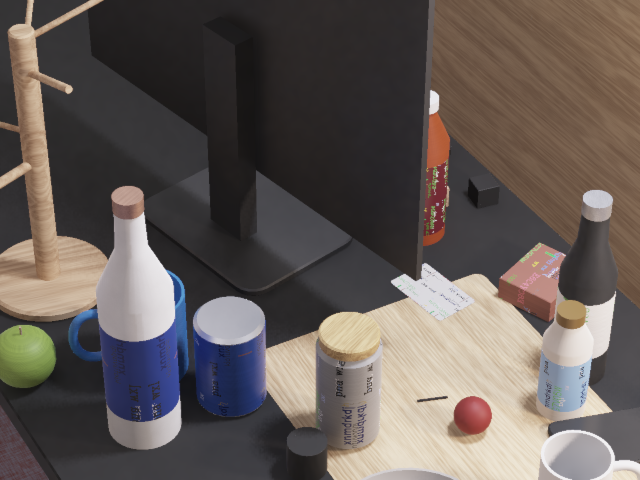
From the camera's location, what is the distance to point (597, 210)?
73.99 inches

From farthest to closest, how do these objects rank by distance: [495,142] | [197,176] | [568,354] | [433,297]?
[495,142], [197,176], [433,297], [568,354]

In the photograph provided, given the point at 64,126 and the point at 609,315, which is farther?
the point at 64,126

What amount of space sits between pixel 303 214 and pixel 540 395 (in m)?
0.407

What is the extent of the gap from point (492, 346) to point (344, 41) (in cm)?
38.9

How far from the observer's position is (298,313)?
6.899 ft

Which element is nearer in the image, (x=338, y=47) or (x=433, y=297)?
(x=338, y=47)

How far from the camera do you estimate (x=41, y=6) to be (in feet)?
8.518

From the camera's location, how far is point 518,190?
8.323 feet

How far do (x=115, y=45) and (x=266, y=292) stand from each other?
0.375m

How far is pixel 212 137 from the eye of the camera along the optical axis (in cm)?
213.4

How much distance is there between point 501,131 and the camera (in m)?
2.526

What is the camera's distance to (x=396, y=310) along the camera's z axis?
2.107 m

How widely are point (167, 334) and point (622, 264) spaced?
0.738 m

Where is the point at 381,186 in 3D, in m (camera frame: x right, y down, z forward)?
(0.064, -0.056, 1.966)

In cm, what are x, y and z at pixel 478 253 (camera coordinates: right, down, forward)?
(18.4, 1.6, 218.6)

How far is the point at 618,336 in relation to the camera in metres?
2.075
